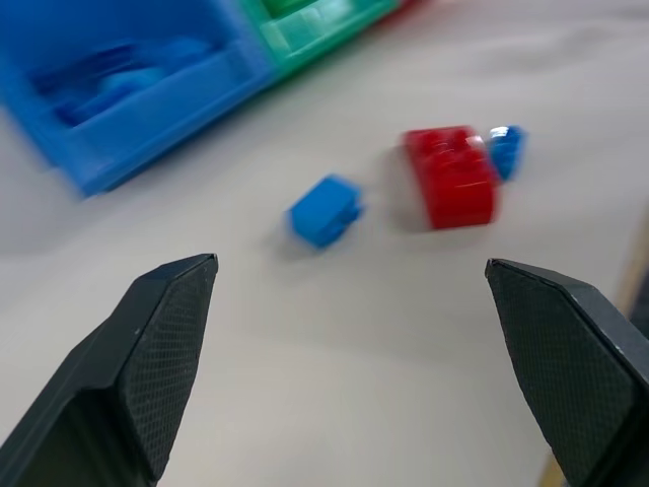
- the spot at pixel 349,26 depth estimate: 0.260 m.
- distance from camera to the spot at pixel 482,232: 0.179 m.
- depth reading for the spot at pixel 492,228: 0.181 m.
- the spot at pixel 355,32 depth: 0.271 m.
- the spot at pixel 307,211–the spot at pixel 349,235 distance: 0.022 m.
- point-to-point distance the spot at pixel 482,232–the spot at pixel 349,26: 0.169 m.
